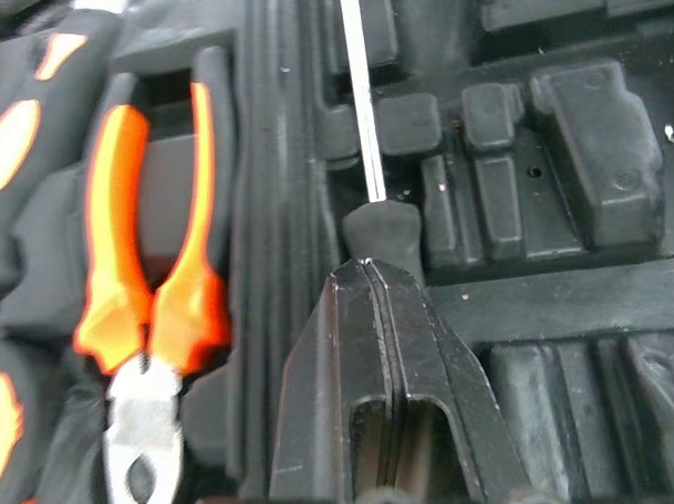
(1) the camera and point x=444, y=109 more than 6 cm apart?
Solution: Yes
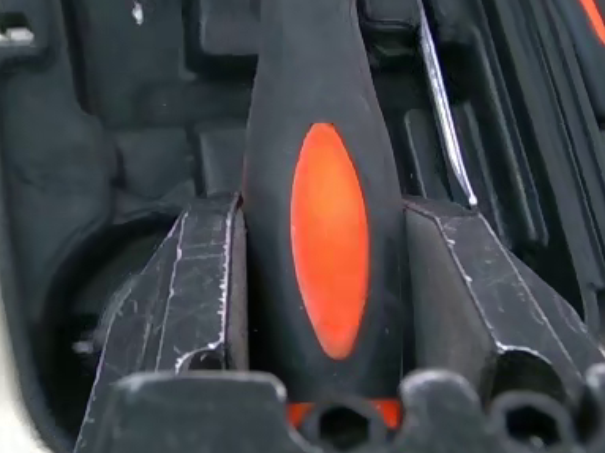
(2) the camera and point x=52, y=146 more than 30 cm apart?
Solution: No
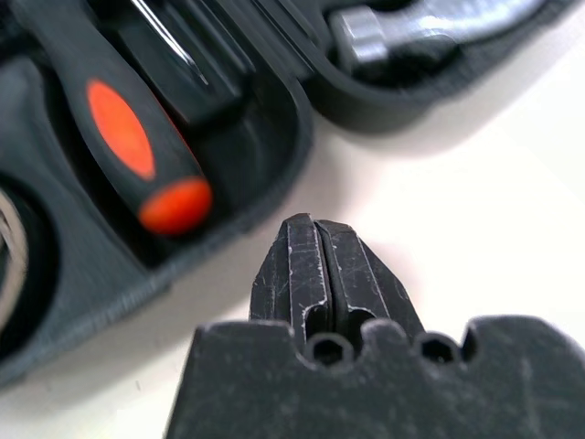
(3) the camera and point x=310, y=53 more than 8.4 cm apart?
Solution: Yes
